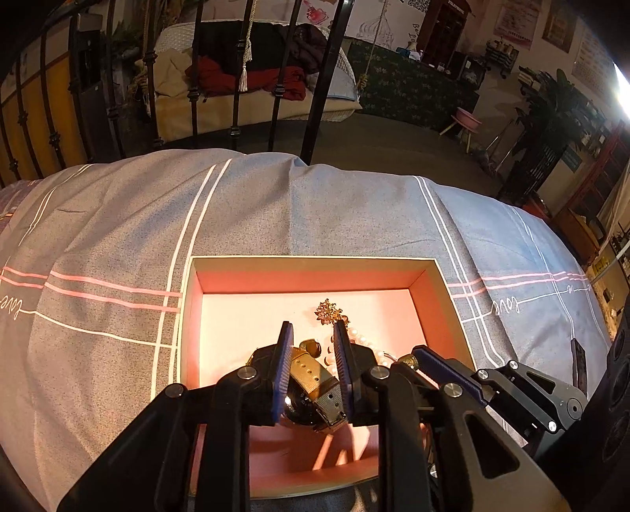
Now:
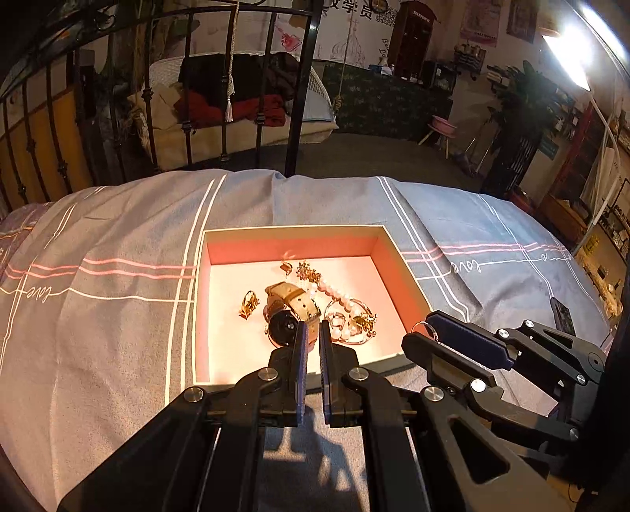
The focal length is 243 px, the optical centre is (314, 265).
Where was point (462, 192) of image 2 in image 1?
[499, 204]
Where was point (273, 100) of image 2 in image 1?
[293, 73]
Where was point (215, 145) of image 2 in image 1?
[226, 115]
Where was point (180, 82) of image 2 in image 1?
[193, 48]
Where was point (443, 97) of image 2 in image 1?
[469, 90]
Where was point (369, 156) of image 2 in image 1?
[389, 141]
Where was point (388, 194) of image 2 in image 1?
[428, 202]
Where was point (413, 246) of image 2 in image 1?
[454, 275]
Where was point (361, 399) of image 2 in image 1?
on the gripper
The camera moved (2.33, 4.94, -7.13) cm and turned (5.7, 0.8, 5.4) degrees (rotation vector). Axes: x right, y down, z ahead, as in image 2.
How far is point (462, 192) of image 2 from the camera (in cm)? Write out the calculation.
Match in image 1: (499, 204)
Lens distortion: too large to triangulate
Depth ≈ 49.2 cm
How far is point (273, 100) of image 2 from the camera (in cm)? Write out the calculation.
Match in image 1: (293, 73)
Lens distortion: too large to triangulate
Depth ≈ 105.8 cm
